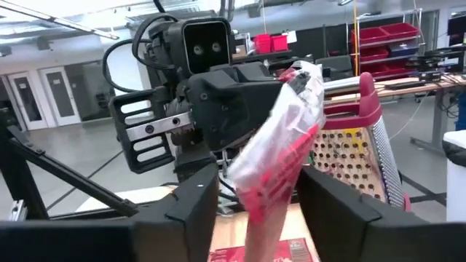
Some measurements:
(1) Given the gripper's current pointing direction, how far ahead of the fingertips is the red food packet at pixel (292, 250)? (in centimetres)
Solution: 20.0
(2) How should I move — left/right, up/down — so the gripper aims at the red food packet at pixel (292, 250)? (in centimetres) Count left and up as positive.
Solution: -8.5, -26.4
